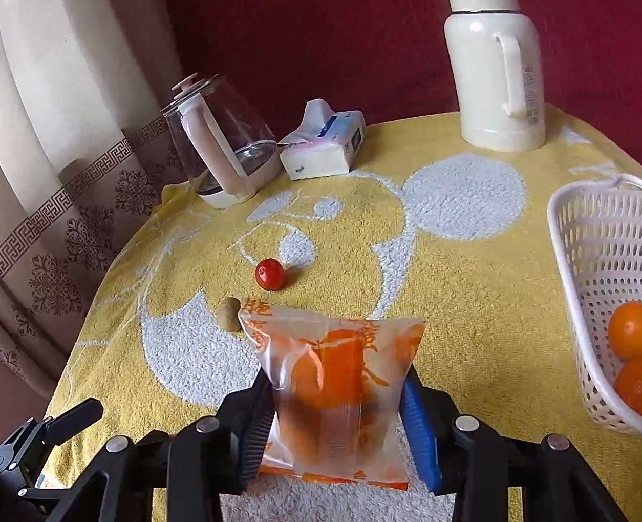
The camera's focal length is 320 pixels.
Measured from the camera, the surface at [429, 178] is 13.1 inches away.
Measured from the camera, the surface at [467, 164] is 12.9 inches away.
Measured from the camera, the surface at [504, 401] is 5.7 inches away.
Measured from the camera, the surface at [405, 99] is 31.1 inches away.
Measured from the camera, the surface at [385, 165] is 15.4 inches away.
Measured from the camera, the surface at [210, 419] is 3.0 inches away.
